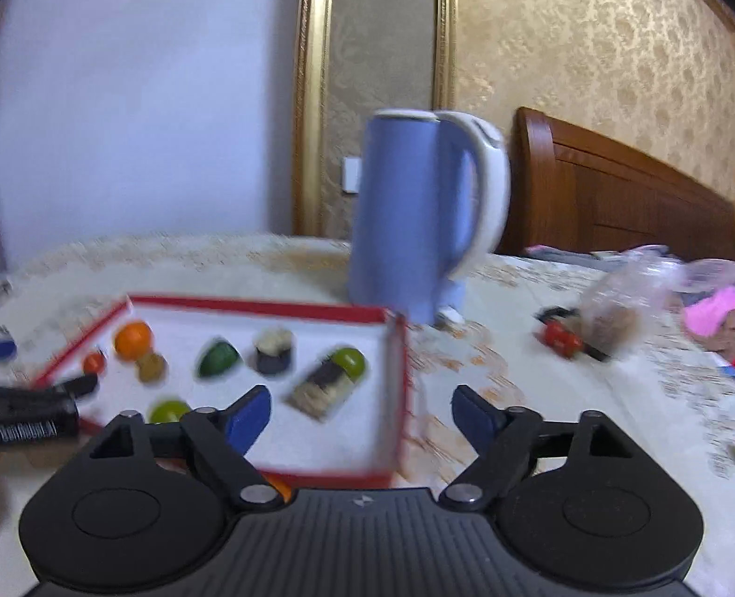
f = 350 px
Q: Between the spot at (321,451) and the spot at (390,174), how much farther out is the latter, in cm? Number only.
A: 11.3
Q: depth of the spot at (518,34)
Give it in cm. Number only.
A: 77.2
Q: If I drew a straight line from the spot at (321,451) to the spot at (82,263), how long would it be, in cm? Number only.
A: 63.3
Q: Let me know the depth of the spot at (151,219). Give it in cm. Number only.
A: 89.4
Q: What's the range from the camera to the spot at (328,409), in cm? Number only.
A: 24.2
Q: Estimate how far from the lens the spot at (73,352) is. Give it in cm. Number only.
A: 25.1
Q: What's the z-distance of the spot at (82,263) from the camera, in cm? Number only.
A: 51.9
